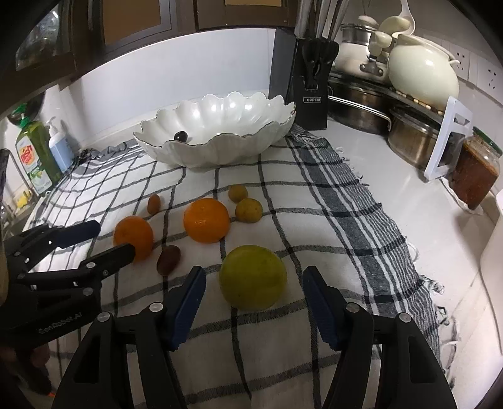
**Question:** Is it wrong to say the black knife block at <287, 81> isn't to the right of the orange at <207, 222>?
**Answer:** yes

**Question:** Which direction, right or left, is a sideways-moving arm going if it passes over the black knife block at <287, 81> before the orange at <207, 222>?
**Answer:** left

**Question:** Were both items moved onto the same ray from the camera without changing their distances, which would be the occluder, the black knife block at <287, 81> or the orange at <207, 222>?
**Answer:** the orange

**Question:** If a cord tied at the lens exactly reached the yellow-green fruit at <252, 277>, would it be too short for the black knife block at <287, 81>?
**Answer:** yes

